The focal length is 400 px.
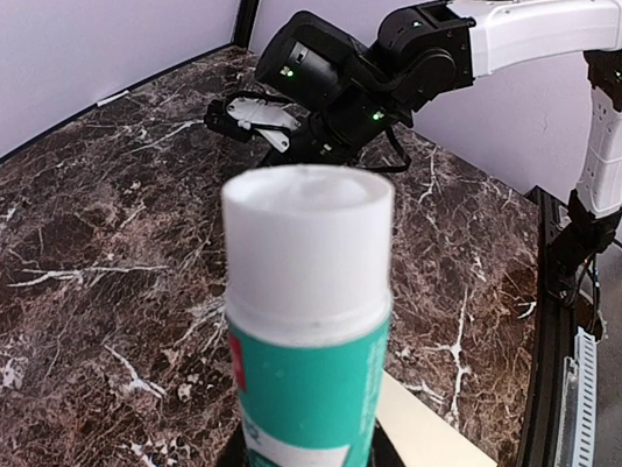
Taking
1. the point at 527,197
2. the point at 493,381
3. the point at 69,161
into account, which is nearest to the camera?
the point at 493,381

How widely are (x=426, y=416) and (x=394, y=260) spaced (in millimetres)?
198

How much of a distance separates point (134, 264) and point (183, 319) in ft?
0.263

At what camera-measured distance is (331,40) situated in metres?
0.284

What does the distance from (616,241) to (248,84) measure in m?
0.842

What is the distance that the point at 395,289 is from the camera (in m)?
0.457

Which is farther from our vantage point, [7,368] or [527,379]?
[527,379]

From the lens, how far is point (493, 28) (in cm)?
27.1

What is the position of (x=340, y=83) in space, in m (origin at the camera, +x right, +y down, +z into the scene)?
(0.024, -0.120, 0.306)

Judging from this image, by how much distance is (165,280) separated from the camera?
380 mm

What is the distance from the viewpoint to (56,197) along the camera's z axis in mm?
400

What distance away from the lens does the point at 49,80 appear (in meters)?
0.442

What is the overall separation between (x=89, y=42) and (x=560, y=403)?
2.626 ft

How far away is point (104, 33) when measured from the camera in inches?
19.12

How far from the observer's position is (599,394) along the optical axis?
422 millimetres

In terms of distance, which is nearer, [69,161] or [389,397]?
[389,397]

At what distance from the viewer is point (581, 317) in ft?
1.694

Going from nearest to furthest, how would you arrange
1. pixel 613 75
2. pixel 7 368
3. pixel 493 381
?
pixel 7 368
pixel 613 75
pixel 493 381

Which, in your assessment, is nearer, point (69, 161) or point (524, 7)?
point (524, 7)

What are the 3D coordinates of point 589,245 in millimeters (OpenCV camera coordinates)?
(420, 21, 502)

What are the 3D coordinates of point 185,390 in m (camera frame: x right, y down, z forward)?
(-0.106, 0.136, 0.315)

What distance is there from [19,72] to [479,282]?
66.6 cm

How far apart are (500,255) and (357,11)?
532 millimetres
